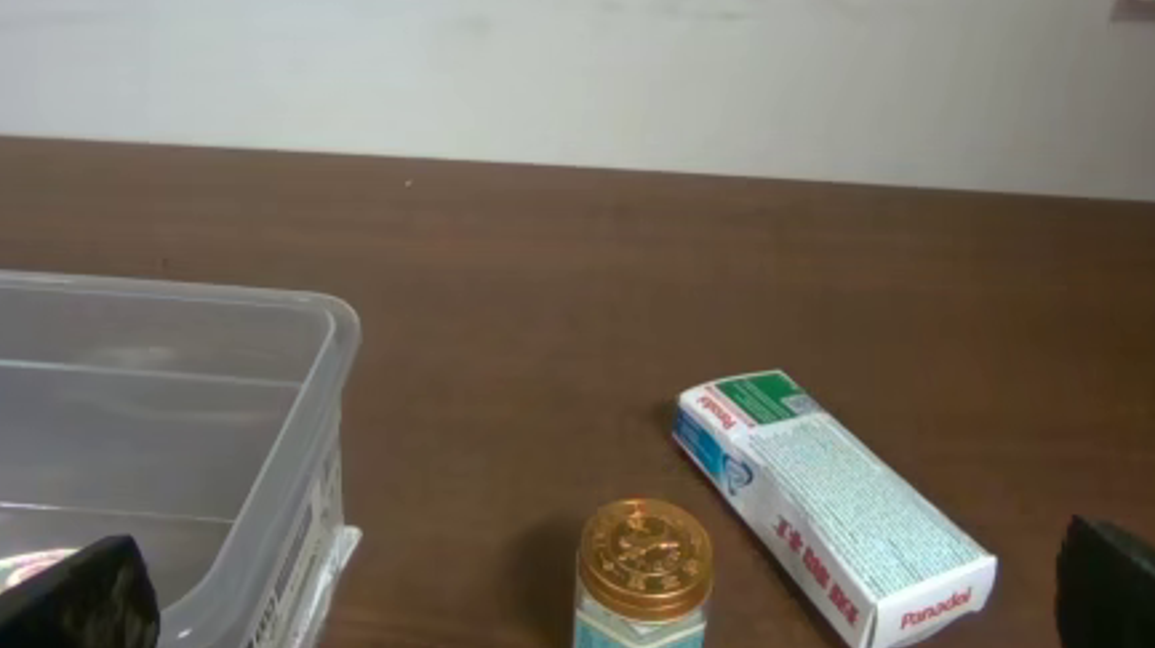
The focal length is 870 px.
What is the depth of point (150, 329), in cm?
28.9
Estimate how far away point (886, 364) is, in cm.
43.2
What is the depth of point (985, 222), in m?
0.581
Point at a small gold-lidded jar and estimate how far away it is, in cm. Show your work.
Pixel: (644, 553)
Endpoints: (577, 599), (705, 605)
Apparent size = √((705 − 577)² + (605 − 599)²) = 128 px
Physical size ≈ 3.7 cm
Depth = focal length × physical size ÷ apparent size = 870 × 3.7 ÷ 128 = 25.1 cm
